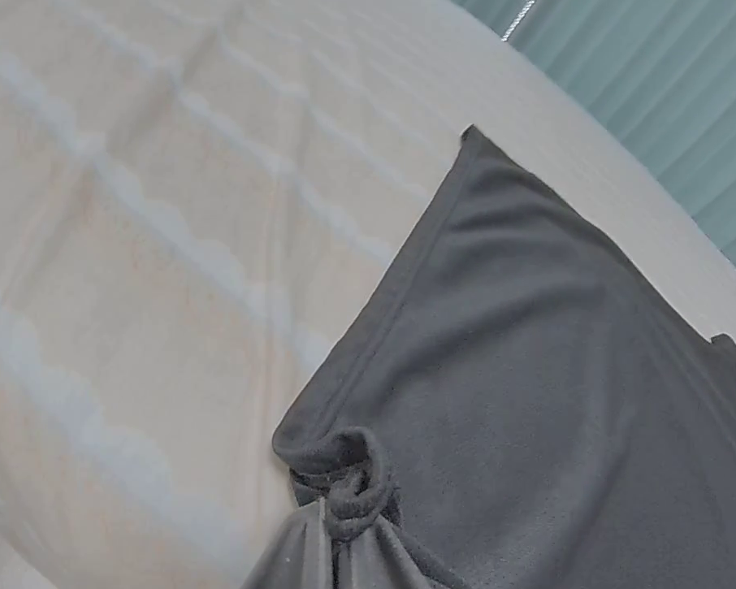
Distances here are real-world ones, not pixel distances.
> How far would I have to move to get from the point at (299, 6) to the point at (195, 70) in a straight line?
24.5 centimeters.
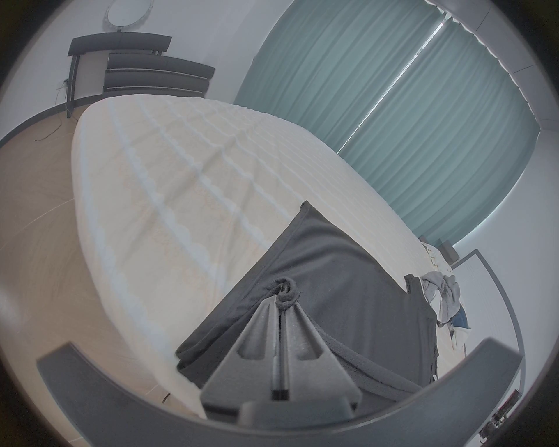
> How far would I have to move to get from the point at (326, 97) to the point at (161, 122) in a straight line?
168.2 centimeters.
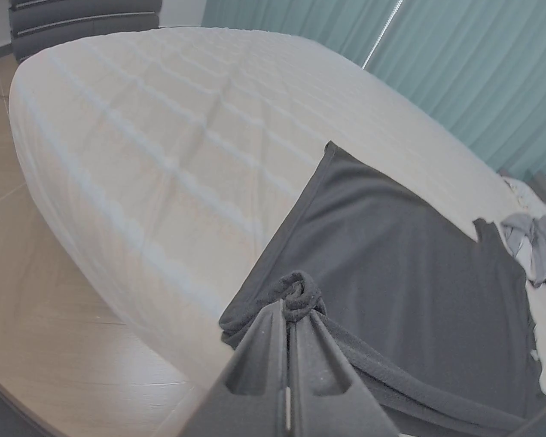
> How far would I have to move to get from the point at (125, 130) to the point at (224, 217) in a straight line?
16.0 centimeters.
